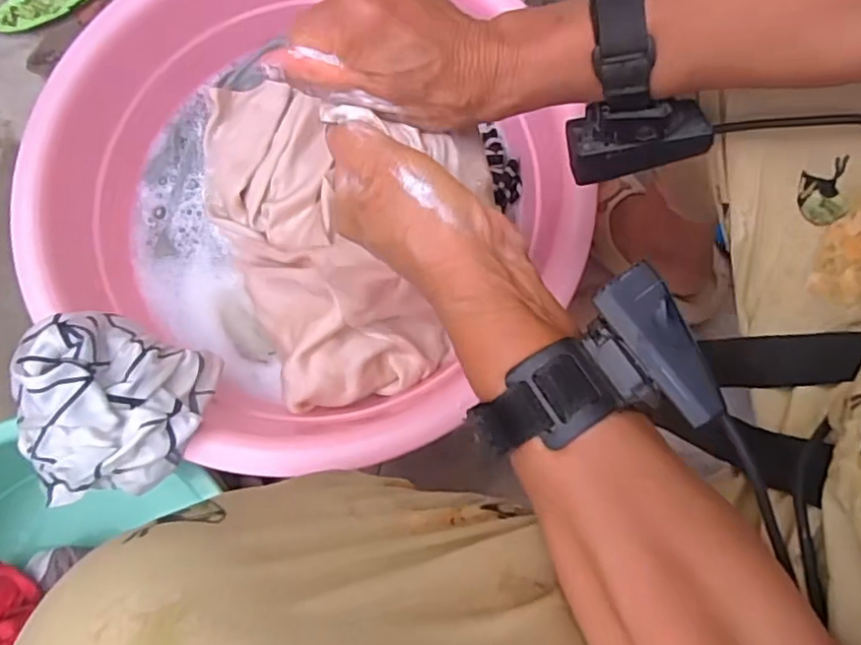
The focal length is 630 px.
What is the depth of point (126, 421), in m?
0.432
